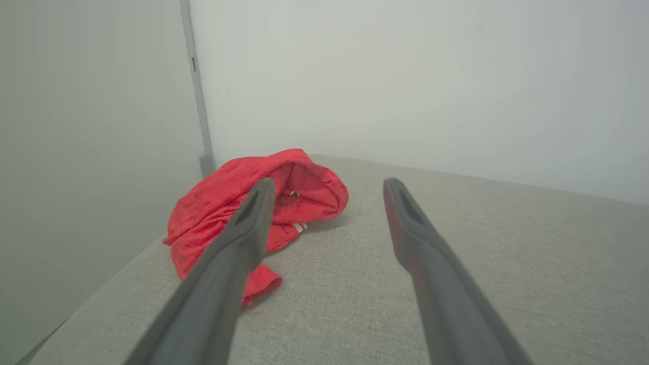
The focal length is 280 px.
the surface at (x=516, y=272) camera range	0.279 m
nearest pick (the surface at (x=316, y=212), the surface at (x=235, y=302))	the surface at (x=235, y=302)
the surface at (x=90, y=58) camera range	0.526 m
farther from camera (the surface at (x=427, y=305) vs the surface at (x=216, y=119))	the surface at (x=216, y=119)
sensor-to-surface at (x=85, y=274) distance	0.610 m
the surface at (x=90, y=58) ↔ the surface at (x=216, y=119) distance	0.353 m
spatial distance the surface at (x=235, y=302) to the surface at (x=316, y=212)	0.254 m
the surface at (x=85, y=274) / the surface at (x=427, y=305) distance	0.788 m
